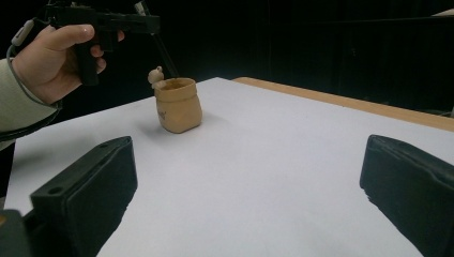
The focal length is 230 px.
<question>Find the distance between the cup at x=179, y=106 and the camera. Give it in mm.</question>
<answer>I'd say 380 mm.</answer>
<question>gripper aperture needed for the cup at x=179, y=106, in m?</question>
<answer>About 0.070 m, judging by the image.</answer>
